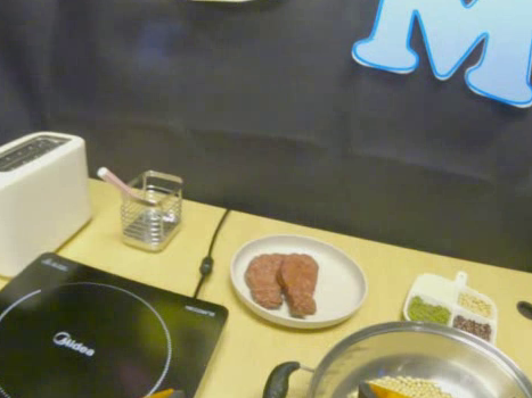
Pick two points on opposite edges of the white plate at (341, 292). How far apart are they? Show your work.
Actual size ≈ 22.3 cm
Opposite edges: (231, 282), (366, 282)
Size in pixels = 366 - 231 = 135 px
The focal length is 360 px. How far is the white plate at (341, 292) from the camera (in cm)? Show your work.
Distance = focal length * actual size / size in pixels = 360 * 22.3 / 135 = 59.5 cm
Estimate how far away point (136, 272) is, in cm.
54.0
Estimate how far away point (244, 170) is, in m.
0.76
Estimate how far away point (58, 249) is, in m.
0.55
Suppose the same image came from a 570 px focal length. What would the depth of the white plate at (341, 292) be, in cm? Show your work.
Distance = focal length * actual size / size in pixels = 570 * 22.3 / 135 = 94.2 cm
